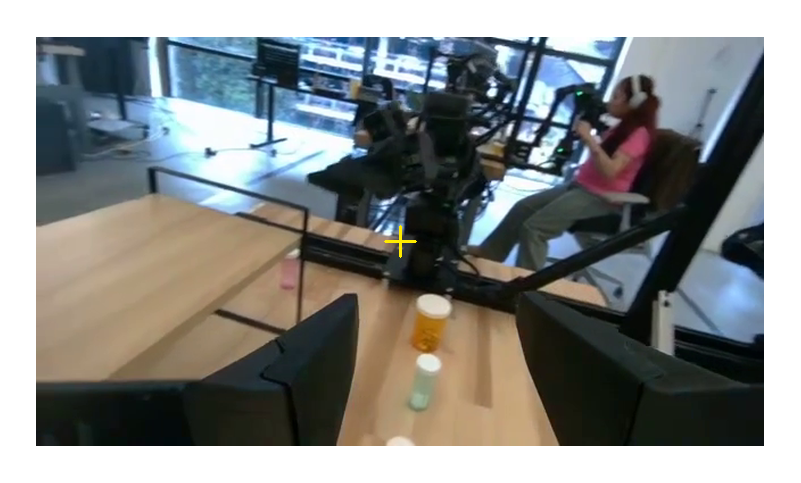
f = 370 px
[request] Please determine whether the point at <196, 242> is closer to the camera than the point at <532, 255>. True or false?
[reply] True
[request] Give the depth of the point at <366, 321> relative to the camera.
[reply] 0.53 m
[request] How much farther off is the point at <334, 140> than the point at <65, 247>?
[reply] 4.13 m
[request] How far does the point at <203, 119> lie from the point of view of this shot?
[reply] 4.37 m
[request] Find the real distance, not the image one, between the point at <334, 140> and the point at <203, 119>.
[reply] 1.58 m
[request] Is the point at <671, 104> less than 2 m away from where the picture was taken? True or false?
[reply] False
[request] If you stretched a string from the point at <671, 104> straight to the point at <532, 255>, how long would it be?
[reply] 2.59 m
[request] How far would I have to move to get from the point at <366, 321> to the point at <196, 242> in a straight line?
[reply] 0.26 m
